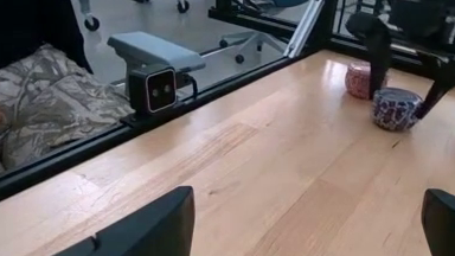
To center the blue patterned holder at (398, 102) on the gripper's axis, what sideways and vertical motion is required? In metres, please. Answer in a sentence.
The alignment correction needed for the blue patterned holder at (398, 102) in gripper coordinates is 0.137 metres to the right and 0.065 metres down.
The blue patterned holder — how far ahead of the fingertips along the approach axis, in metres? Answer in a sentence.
The axial distance from the jaws to the blue patterned holder is 0.362 metres.
